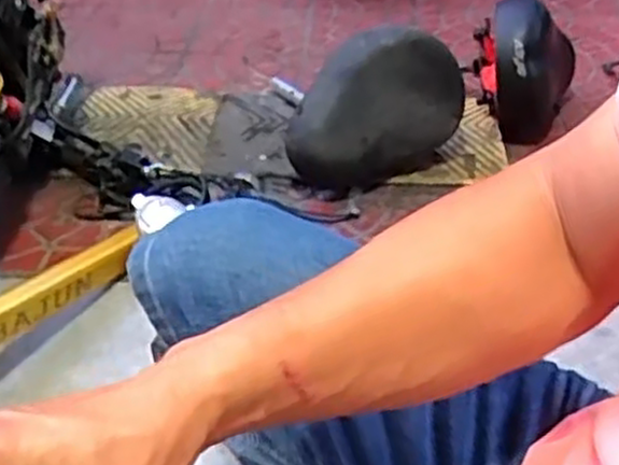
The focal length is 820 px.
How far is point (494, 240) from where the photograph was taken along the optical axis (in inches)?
16.59

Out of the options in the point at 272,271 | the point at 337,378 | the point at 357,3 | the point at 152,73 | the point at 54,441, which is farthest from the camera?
the point at 357,3

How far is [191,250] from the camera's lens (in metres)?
0.56

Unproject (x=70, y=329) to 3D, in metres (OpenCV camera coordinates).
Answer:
(-0.303, 0.123, 1.072)

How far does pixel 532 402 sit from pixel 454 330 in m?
0.14

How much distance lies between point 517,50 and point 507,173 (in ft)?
3.02

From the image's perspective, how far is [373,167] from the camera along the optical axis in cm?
126.4

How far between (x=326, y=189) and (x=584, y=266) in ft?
2.88

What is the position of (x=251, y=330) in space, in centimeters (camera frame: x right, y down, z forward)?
(-2.7, 4.7, 39.7)

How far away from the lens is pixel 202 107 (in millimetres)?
1470

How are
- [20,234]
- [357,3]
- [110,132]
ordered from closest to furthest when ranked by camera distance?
[20,234] → [110,132] → [357,3]

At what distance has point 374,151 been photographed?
1.24m

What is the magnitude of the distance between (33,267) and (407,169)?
1.904 ft

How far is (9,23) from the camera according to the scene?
1.18 m

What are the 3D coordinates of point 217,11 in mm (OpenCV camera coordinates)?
(-211, -512, 1893)

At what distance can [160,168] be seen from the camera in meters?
1.25

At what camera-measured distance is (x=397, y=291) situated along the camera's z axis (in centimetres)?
41.6

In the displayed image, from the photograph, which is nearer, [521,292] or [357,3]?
[521,292]

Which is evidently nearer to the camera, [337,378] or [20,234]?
[337,378]

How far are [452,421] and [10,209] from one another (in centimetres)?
92.6

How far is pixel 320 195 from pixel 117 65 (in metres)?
0.63

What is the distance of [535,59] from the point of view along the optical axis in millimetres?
1319

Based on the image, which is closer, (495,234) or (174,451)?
(174,451)
